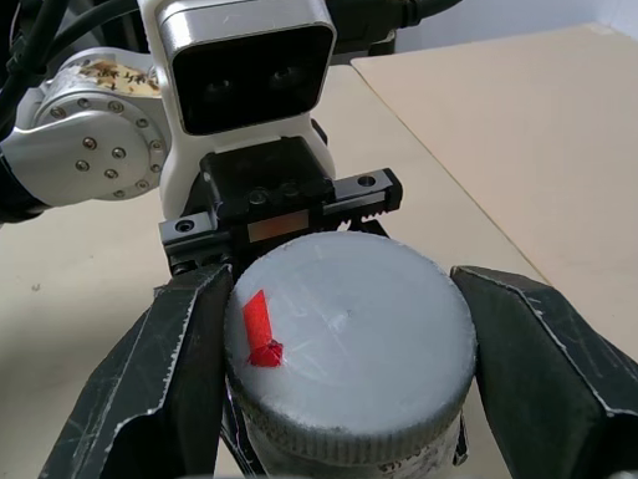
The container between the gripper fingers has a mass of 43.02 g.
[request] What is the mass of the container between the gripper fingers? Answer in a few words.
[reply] 43.02 g
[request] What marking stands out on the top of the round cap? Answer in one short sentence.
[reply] There is a small strip of red on it.
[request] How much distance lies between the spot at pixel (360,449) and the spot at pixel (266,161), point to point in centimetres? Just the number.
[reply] 10.0
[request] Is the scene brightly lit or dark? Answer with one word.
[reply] Bright
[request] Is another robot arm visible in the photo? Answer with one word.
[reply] Yes
